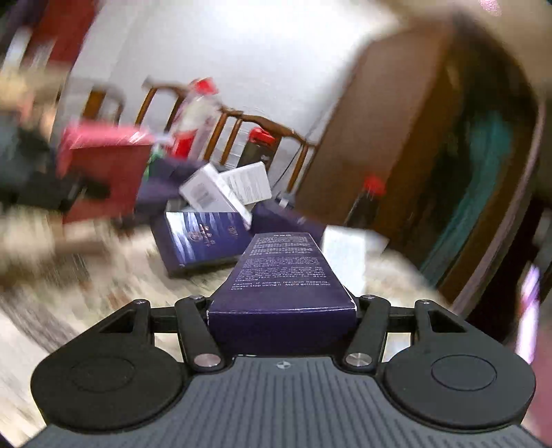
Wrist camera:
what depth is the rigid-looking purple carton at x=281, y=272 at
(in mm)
110 millimeters
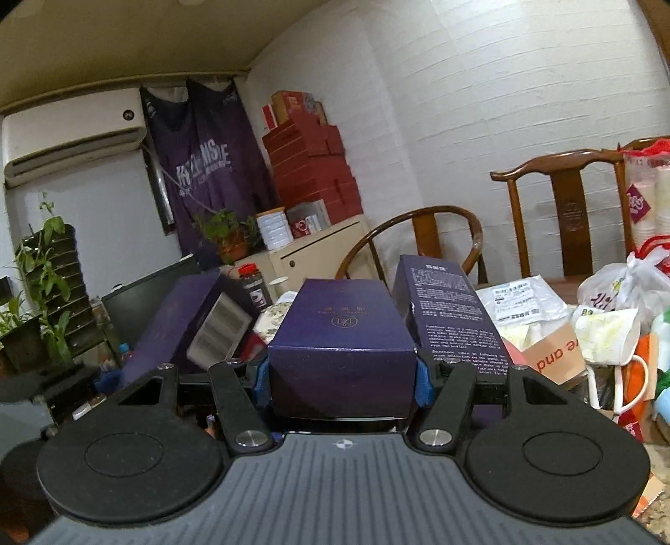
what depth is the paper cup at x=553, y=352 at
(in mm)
223 millimeters
